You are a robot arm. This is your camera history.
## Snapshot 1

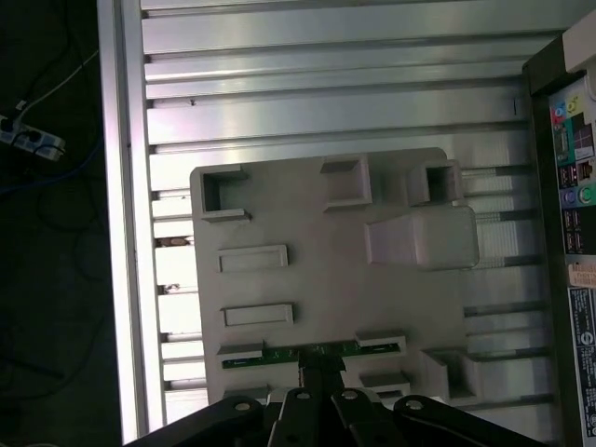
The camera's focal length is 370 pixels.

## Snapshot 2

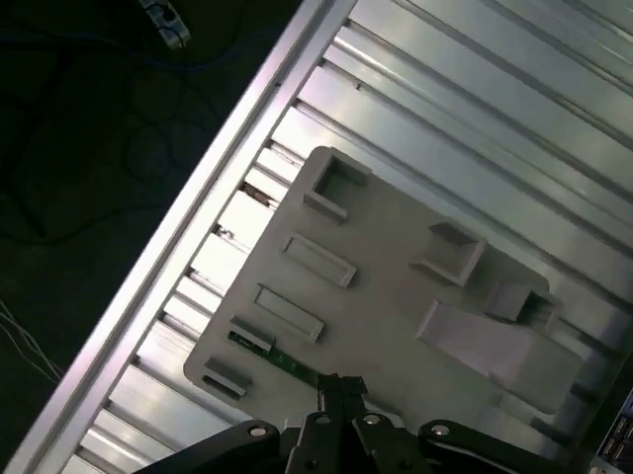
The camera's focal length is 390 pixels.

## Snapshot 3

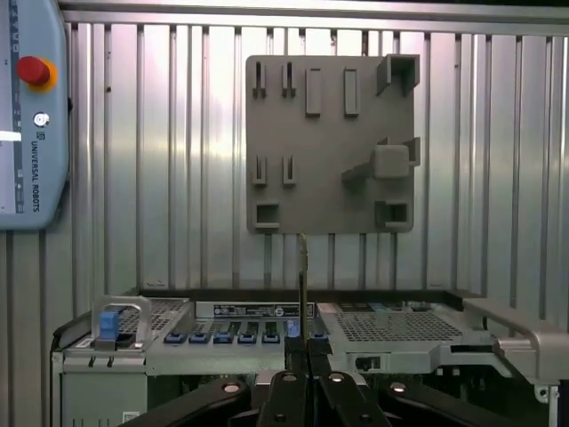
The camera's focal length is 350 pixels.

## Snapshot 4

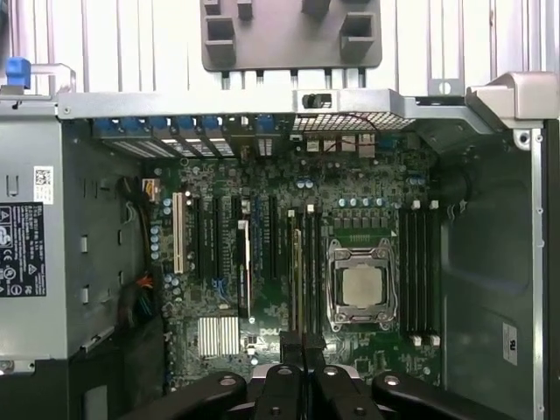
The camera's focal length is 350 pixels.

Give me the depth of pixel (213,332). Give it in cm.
37cm
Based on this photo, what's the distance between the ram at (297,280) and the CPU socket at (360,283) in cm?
7cm
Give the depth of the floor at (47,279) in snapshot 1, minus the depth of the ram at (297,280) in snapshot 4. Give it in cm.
73cm
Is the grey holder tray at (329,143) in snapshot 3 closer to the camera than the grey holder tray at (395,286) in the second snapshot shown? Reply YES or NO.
NO
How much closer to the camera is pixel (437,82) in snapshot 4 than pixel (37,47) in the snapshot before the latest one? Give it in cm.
14cm
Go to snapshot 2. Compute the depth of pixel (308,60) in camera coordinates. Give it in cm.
32cm
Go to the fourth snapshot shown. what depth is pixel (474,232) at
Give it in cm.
33cm
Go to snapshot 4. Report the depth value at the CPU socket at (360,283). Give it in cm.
38cm
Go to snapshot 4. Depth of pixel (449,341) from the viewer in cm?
38cm
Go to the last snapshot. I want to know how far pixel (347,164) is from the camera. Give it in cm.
38cm
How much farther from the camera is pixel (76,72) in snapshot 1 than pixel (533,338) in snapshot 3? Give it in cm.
87cm
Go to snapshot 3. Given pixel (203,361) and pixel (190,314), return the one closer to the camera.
pixel (203,361)
